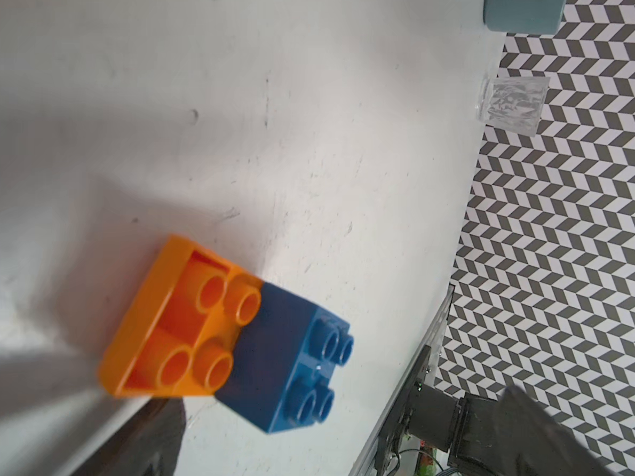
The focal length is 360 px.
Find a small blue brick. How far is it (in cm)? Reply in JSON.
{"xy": [296, 342], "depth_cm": 10.4}
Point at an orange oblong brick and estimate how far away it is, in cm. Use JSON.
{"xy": [168, 356], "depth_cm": 8.2}
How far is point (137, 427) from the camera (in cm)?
7.9
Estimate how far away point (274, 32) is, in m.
0.11
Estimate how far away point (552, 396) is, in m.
0.66
